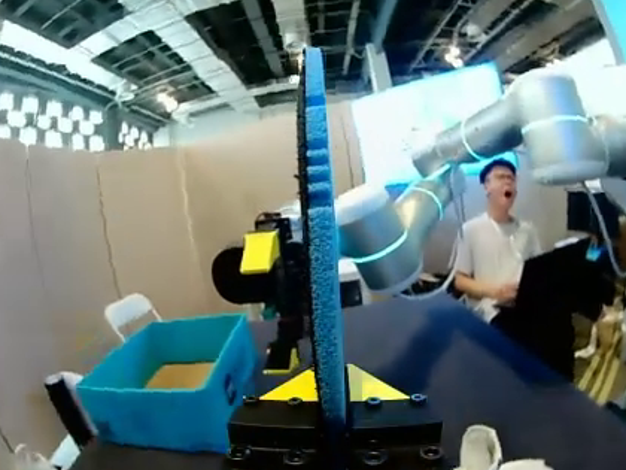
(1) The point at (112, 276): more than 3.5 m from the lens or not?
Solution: no
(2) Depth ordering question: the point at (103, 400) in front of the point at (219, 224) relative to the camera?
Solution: yes
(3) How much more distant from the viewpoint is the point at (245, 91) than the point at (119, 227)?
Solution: 3.82 m
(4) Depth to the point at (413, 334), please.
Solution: 0.80 m
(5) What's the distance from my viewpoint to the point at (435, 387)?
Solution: 0.54 m
